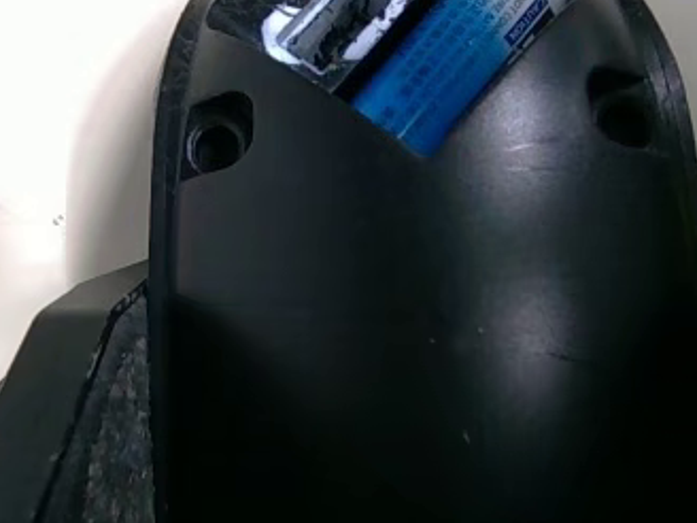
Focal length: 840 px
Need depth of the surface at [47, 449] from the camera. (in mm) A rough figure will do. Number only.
62
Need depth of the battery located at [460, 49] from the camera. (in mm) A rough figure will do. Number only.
84
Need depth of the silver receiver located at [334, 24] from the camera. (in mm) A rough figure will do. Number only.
86
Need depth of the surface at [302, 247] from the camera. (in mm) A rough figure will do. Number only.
81
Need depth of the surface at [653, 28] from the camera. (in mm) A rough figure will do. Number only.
89
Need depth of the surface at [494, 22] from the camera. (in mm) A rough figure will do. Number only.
85
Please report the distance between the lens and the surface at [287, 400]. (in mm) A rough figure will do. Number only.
79
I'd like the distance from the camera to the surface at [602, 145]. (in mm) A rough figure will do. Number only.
83
